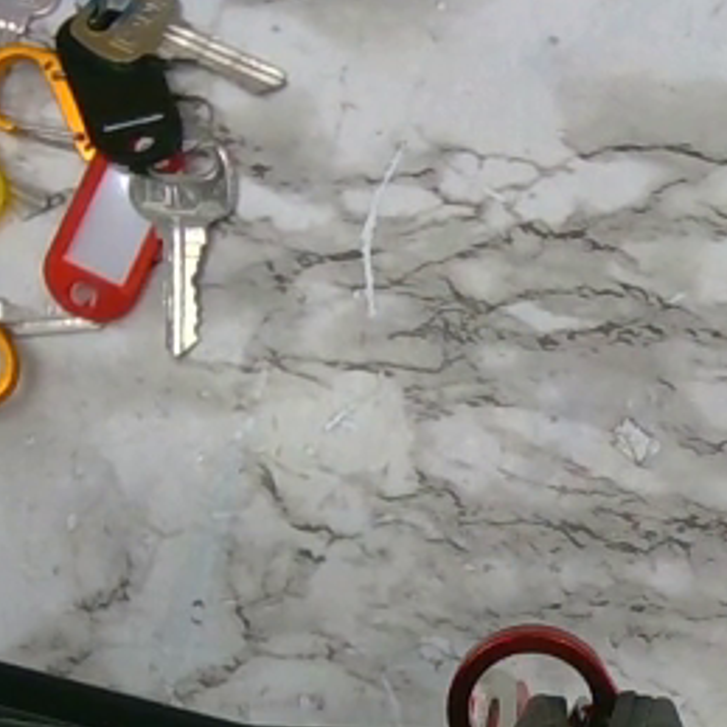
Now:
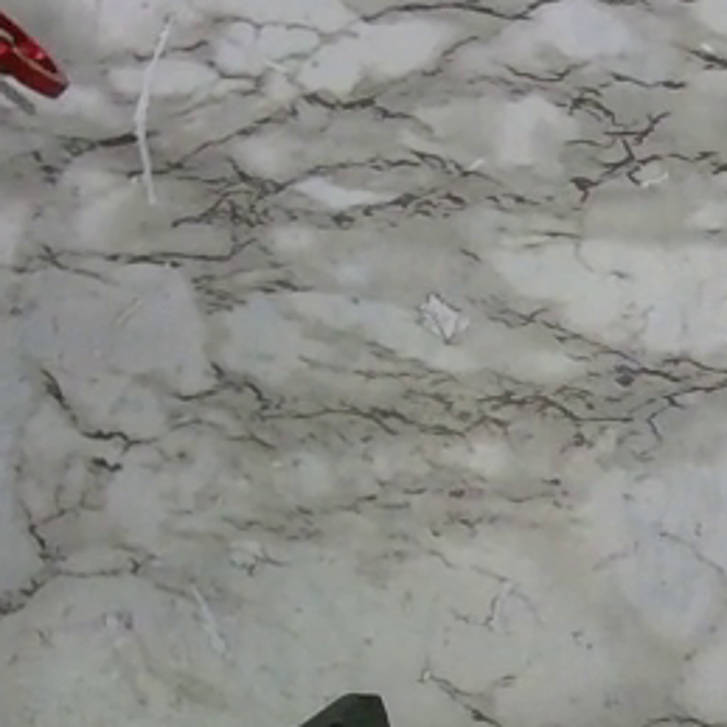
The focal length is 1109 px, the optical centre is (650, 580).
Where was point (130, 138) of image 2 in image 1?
[356, 255]
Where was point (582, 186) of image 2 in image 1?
out of view
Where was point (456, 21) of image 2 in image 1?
[666, 162]
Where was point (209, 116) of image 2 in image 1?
[430, 238]
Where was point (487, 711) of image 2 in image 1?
out of view
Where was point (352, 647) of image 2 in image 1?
out of view
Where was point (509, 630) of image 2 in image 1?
out of view
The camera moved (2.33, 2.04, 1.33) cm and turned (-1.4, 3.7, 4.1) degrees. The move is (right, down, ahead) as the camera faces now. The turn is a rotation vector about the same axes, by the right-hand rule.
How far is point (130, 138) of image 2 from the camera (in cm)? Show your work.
Same point in image 1: (356, 255)
Lens distortion: small
Corrected for the turn = (356, 255) rotated by (1.4, -3.7, -4.1) degrees = (251, 244)
Disparity in x = 251 - 130 = 121 px
Pixels from centre = 251 - 650 = -399 px
Depth = (focal length · move right - pixels from centre · move ahead) / disparity = (1109 · 2.33 - (-399) · 1.33) / 121 = (2583.97 - (-530.67)) / 121 = 3114.64 / 121 = 25.7 cm
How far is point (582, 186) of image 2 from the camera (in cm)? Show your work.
Same point in image 1: out of view, so can't triangulate
Depth ≈ 24.5 cm
